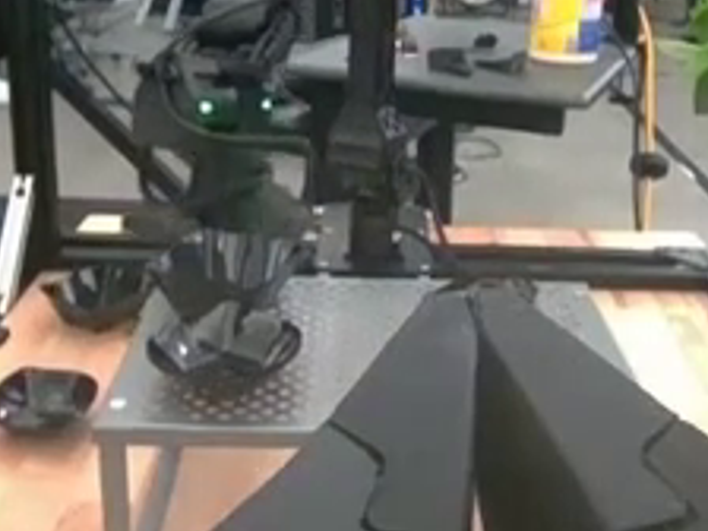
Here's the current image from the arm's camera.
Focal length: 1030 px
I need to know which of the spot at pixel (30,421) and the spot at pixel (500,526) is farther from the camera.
spot at pixel (30,421)
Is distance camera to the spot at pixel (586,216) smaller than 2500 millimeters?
no
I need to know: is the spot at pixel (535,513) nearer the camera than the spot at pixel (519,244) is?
yes
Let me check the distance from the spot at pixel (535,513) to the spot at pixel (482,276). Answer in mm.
1007
